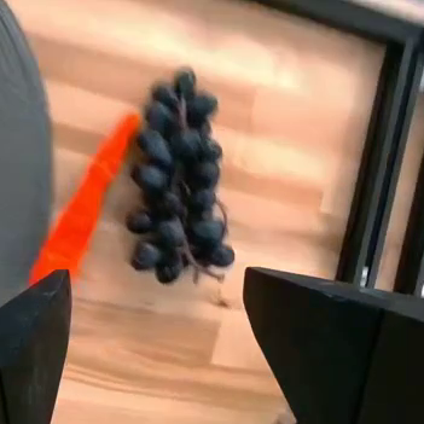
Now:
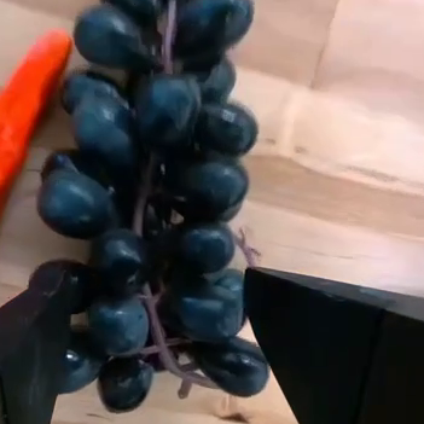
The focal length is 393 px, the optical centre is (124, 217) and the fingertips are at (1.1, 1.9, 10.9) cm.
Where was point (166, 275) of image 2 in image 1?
[186, 217]
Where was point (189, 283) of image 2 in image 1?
[199, 214]
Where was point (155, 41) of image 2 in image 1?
[177, 116]
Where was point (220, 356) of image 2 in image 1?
[215, 247]
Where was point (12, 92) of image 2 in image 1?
[115, 137]
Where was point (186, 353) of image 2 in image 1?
[198, 259]
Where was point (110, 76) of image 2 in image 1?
[159, 130]
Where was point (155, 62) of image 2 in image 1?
[181, 125]
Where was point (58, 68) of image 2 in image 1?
[134, 127]
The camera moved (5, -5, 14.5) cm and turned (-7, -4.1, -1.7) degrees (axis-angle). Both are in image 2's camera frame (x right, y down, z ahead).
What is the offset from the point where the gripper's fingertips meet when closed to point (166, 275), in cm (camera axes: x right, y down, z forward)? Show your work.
In image 1: (186, 217)
Lens distortion: small
Corrected for the turn = (186, 217) rotated by (7, 4.1, 1.7) degrees = (216, 171)
Shift in y = 171 - 275 = -104 px
Pixels from centre = 171 - 217 = -46 px
Depth = (focal length * move down - pixels from centre * move ahead) / shift = (393 * (-5) - (-46) * 14.5) / (-104) = (-1965 - (-667)) / (-104) = -1298 / (-104) = 12.5 cm
Right of the camera = (x - centre x) * depth / focal length = (166 - 124) * 12.5 / 393 = 1.3 cm
Down from the camera = (y - centre y) * depth / focal length = (275 - 217) * 12.5 / 393 = 1.8 cm
From the fingertips = (right, down, depth) - fingertips = (1.3, 1.8, 12.5) - (1.1, 1.9, 10.9) = (0.2, -0.1, 1.6) cm
Between the fingers? maybe
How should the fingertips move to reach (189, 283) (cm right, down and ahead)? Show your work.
In image 1: (199, 214)
Lens distortion: small
Corrected for the turn = (199, 214) rotated by (7, 4.1, 1.7) degrees = (230, 168)
Shift in y = 168 - 283 = -115 px
Pixels from centre = 168 - 217 = -49 px
Depth = (focal length * move down - pixels from centre * move ahead) / shift = (393 * (-5) - (-49) * 14.5) / (-115) = (-1965 - (-710.5)) / (-115) = -1254.5 / (-115) = 10.9 cm
Right of the camera = (x - centre x) * depth / focal length = (189 - 124) * 10.9 / 393 = 1.8 cm
Down from the camera = (y - centre y) * depth / focal length = (283 - 217) * 10.9 / 393 = 1.8 cm
From the fingertips = (right, down, depth) - fingertips = (1.8, 1.8, 10.9) - (1.1, 1.9, 10.9) = (0.7, -0.1, 0.0) cm
Between the fingers? yes
